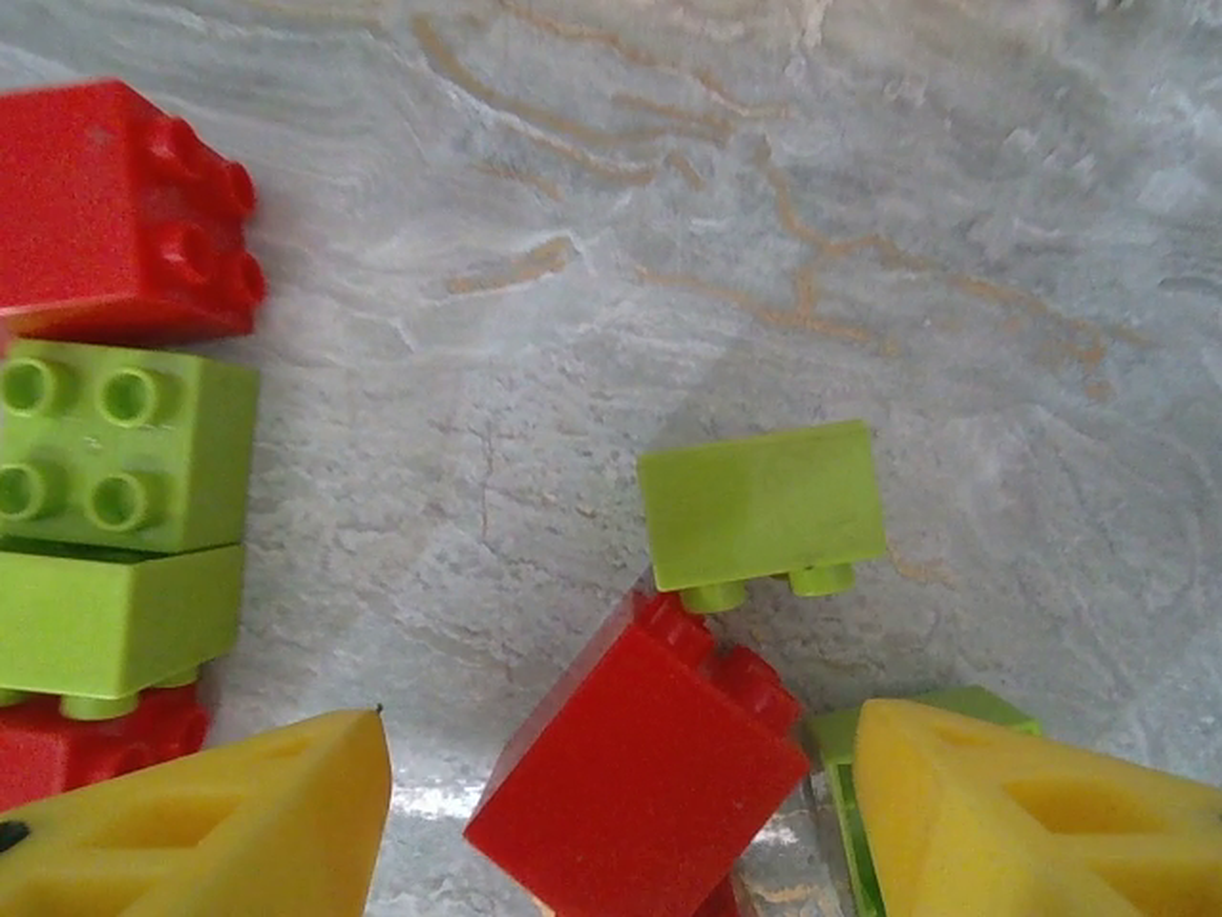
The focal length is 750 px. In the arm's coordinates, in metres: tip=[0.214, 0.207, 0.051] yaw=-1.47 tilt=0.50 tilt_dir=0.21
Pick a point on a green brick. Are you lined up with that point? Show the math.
Green brick: pixel (829, 730)
Going straight down, the gripper lands at: (625, 721)
Error right in the picture ≈ 0.033 m
Error up in the picture ≈ -0.008 m
Picture right, in the arm's axes = (cos(yaw), sin(yaw)) = (cos(-1.47), sin(-1.47)) = (0.101, -0.995)
Picture up, in the arm's axes = (-sin(yaw), cos(yaw)) = (0.995, 0.101)
Move = error right · picture right + error up · picture up = 0.033 · (0.101, -0.995) + (-0.008) · (0.995, 0.101) = (-0.005, -0.034) m
New position = tip + move = (0.214, 0.207) + (-0.005, -0.034) = (0.209, 0.173) m
Distance to move = √((-0.005)² + (-0.034)²) = 0.034 m
Lined up (within 0.02 m)? 0.034 ≥ 0.02, so no
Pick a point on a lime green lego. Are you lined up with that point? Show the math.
Lime green lego: pixel (778, 505)
Going straight down, the gripper lands at: (625, 721)
Error right in the picture ≈ 0.022 m
Error up in the picture ≈ 0.029 m
Picture right, in the arm's axes = (cos(yaw), sin(yaw)) = (cos(-1.47), sin(-1.47)) = (0.101, -0.995)
Picture up, in the arm's axes = (-sin(yaw), cos(yaw)) = (0.995, 0.101)
Move = error right · picture right + error up · picture up = 0.022 · (0.101, -0.995) + 0.029 · (0.995, 0.101) = (0.031, -0.019) m
New position = tip + move = (0.214, 0.207) + (0.031, -0.019) = (0.245, 0.188) m
Distance to move = √(0.031² + (-0.019)²) = 0.036 m
Lined up (within 0.02 m)? 0.036 ≥ 0.02, so no
